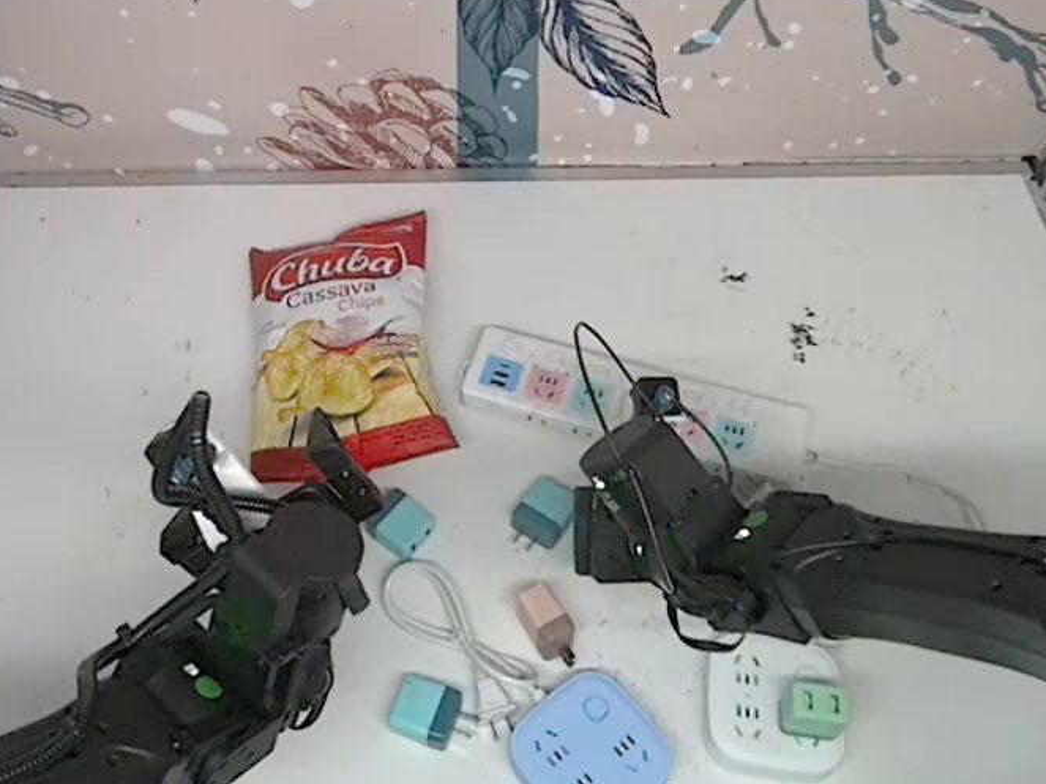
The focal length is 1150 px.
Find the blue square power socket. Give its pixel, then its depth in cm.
(590, 750), 82.6 cm
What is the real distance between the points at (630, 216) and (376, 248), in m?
0.277
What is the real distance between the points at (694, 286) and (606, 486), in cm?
44.3
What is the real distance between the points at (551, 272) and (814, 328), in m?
0.260
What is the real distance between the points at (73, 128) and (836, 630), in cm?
93.2
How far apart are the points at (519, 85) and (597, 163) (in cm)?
13.1
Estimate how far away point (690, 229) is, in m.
1.190
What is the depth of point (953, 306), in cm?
111.6
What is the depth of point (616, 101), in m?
1.222
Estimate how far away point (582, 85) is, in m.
1.206
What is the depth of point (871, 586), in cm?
58.5
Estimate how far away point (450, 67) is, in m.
1.173
